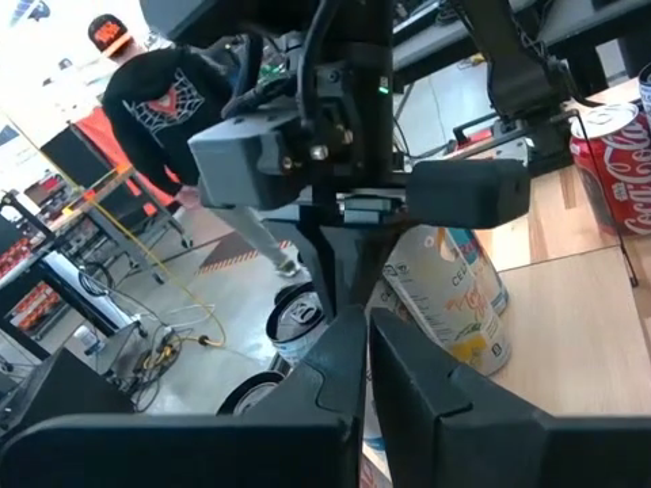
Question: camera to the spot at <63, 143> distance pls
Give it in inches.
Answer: 180.4 in

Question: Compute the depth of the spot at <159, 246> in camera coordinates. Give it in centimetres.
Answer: 507.7 cm

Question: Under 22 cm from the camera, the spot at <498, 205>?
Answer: yes

